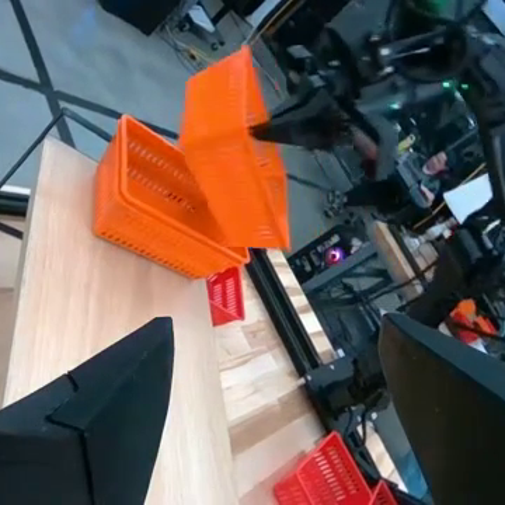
My fingers vs the orange basket at x=234, y=162: how far apart, left to right? (in inches) Format: JSON Positive means right.
Answer:
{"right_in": -0.4}
How much more must the gripper move forward for its fingers to be level with the orange basket at x=234, y=162? (in inches) Format: JSON
Answer:
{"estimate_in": 11.8}
